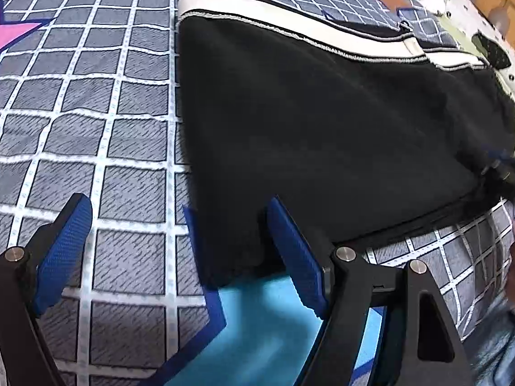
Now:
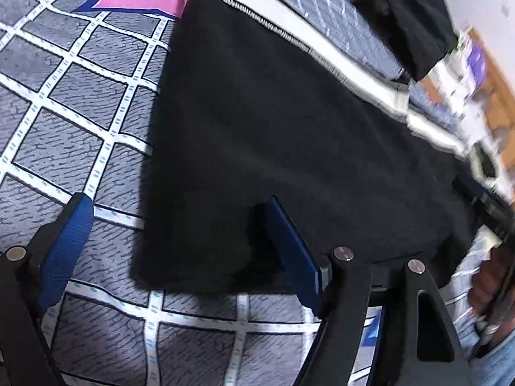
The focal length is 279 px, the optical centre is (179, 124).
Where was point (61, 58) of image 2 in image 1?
out of view
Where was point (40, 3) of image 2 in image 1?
out of view
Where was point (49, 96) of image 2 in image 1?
out of view
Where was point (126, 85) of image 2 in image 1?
out of view
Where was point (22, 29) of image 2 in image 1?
out of view
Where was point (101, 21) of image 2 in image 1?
out of view
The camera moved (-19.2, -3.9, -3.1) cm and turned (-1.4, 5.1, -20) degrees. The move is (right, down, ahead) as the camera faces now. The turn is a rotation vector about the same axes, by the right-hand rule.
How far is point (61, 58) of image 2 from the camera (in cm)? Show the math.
Match in image 1: out of view, so can't triangulate
Depth ≈ 14.7 cm
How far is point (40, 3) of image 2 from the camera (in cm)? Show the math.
Match in image 1: out of view, so can't triangulate
Depth ≈ 16.4 cm
